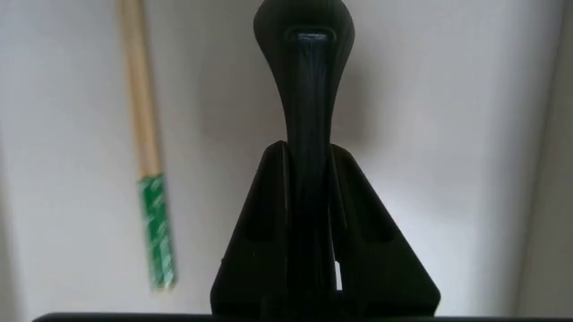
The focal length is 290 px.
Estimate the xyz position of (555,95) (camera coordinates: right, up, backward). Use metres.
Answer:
(0.128, 0.031, -0.139)

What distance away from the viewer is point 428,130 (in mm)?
145

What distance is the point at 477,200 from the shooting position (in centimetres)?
15.2

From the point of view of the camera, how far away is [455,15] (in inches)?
5.38

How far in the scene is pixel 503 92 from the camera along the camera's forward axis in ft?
0.458

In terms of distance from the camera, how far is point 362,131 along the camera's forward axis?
0.148 meters

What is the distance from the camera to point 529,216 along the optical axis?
151mm

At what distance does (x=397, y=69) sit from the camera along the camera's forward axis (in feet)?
0.464

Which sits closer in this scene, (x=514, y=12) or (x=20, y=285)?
(x=514, y=12)

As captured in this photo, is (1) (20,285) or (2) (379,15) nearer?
(2) (379,15)

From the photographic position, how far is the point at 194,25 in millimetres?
143

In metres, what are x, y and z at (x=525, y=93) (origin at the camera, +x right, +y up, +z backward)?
(0.115, 0.032, -0.139)

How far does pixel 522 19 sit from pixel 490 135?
0.055 metres

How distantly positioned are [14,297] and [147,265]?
0.099m

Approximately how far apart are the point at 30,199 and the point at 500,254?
0.273 metres

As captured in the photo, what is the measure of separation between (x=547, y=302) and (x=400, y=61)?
0.478ft
